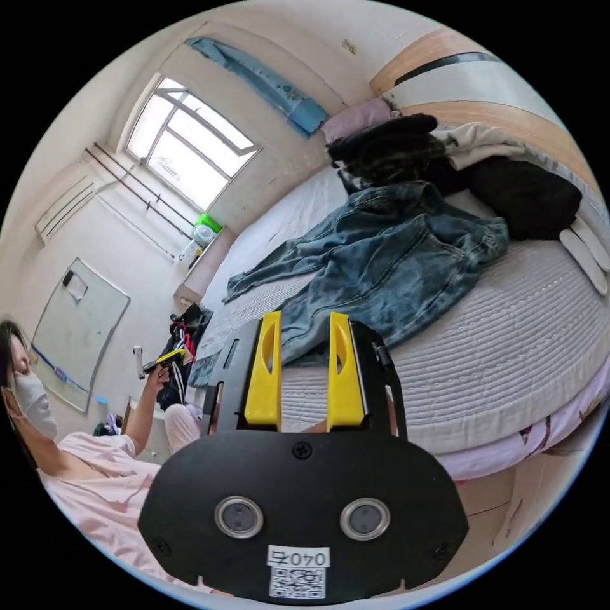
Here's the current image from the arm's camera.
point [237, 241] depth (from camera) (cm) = 207.5
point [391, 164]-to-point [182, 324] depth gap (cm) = 75.7
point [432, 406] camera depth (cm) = 17.5
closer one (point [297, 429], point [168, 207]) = point [297, 429]
